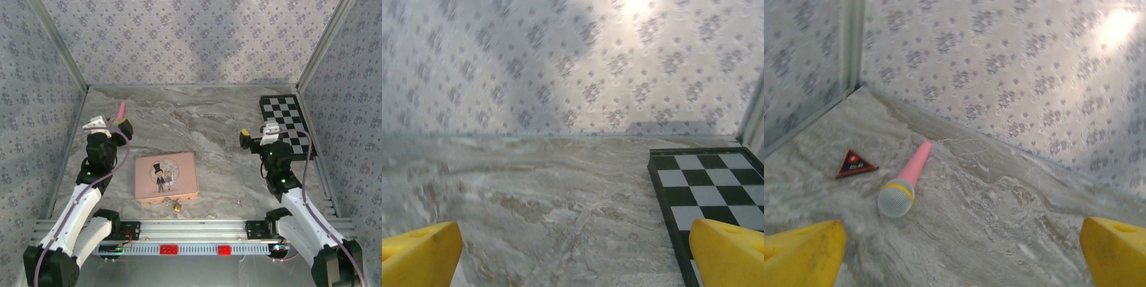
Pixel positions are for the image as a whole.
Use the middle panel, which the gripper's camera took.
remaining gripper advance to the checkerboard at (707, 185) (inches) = 9
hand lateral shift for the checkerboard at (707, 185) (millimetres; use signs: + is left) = -211
